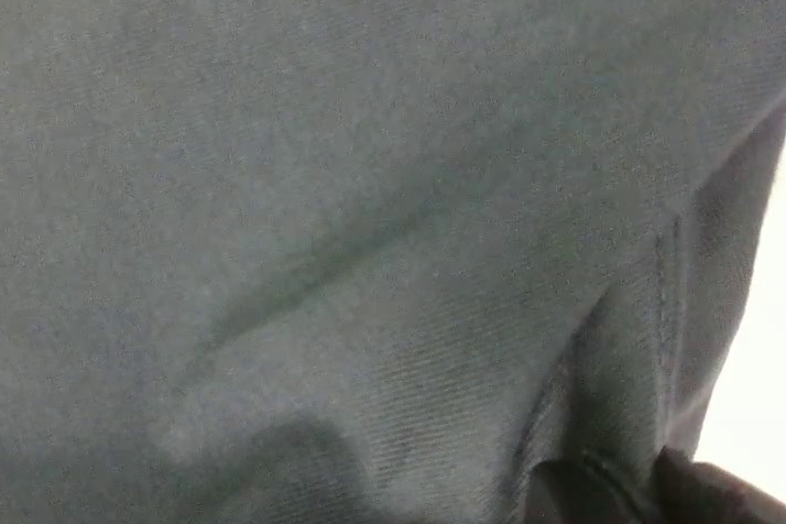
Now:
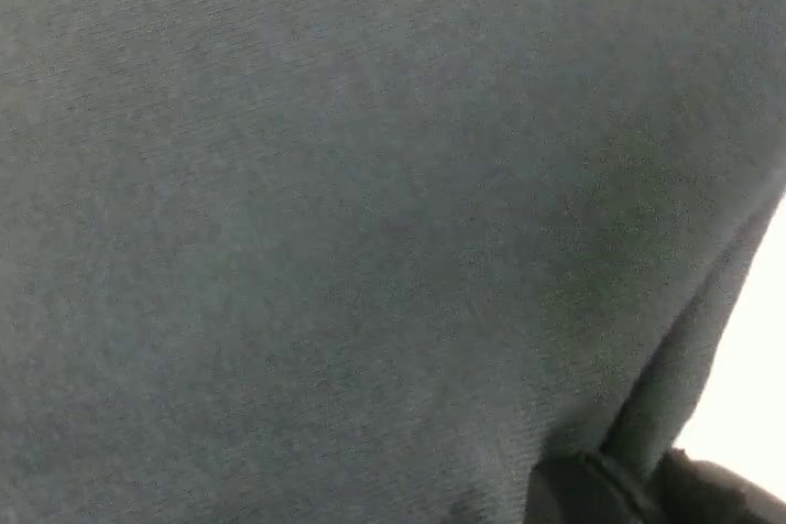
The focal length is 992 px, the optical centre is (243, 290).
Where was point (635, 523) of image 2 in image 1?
on the gripper
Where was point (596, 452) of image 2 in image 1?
on the gripper
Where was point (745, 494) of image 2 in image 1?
on the gripper
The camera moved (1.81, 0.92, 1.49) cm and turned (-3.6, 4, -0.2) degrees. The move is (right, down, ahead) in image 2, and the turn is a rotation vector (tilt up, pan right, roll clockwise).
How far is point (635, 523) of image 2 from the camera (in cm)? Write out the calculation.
Same point in image 1: it moves with the camera, so can't triangulate
Estimated depth ≈ 10.0 cm
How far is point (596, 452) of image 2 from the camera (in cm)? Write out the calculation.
Same point in image 1: it moves with the camera, so can't triangulate
Estimated depth ≈ 12.7 cm
